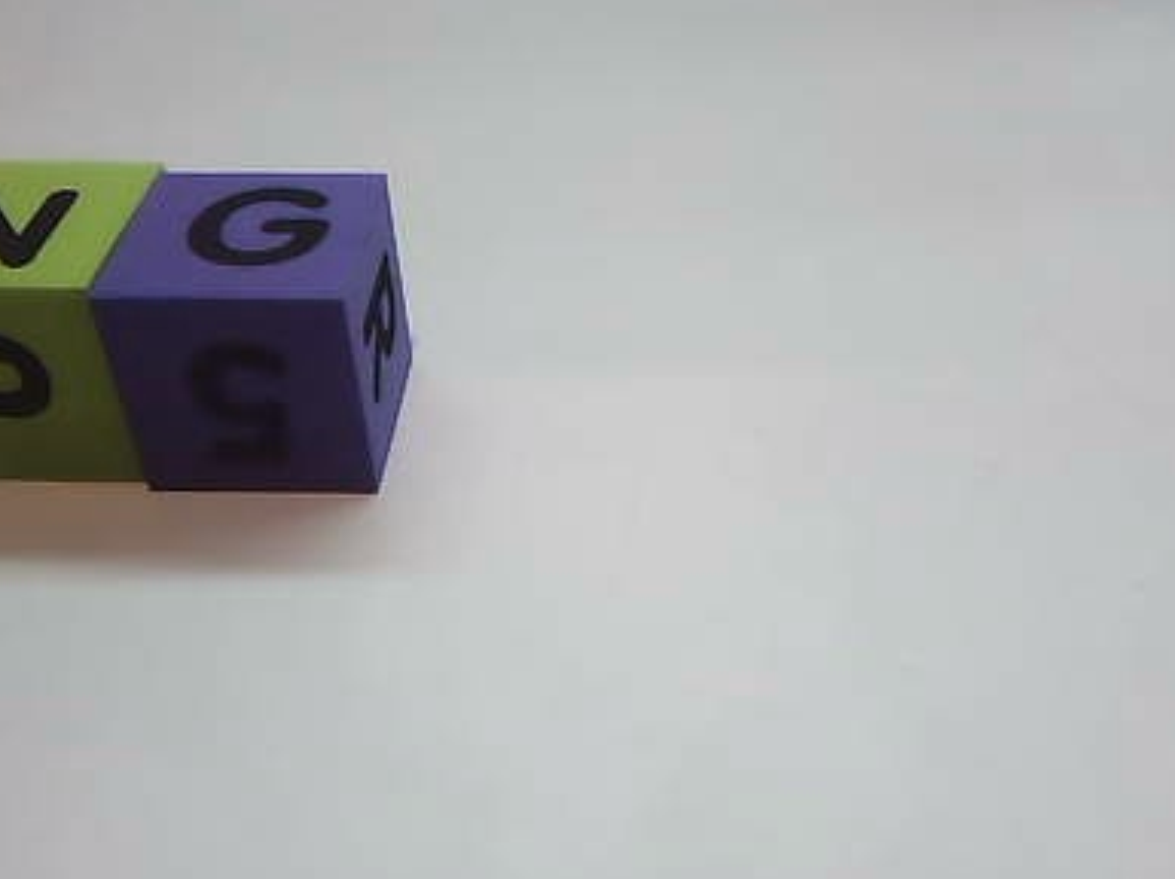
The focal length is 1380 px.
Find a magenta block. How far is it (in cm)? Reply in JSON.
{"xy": [248, 291], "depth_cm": 27.0}
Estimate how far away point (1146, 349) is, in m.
0.334
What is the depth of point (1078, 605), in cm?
27.0
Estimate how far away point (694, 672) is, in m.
0.260
